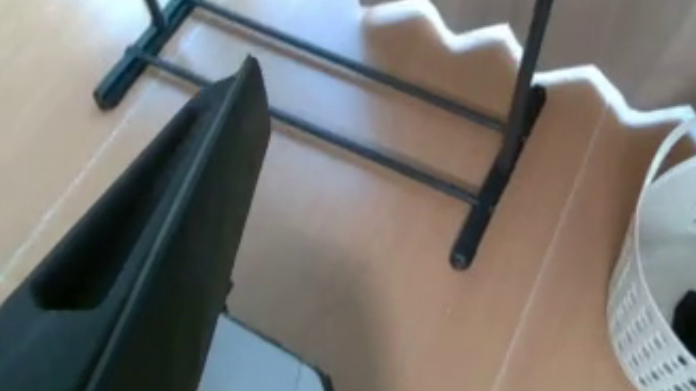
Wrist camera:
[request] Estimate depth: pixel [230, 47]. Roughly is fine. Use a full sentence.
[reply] From the lens, pixel [230, 47] is about 1.4 m away.
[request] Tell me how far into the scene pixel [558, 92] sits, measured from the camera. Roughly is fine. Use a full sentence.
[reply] The depth of pixel [558, 92] is 1.3 m.
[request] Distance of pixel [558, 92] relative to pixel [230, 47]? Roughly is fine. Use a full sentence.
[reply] The direct distance between pixel [230, 47] and pixel [558, 92] works out to 0.7 m.
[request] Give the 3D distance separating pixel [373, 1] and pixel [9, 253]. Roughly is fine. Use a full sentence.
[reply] The direct distance between pixel [373, 1] and pixel [9, 253] works out to 0.8 m.
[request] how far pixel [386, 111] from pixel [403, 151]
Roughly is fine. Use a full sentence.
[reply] Measured in 3D, the distance from pixel [386, 111] to pixel [403, 151] is 0.1 m.
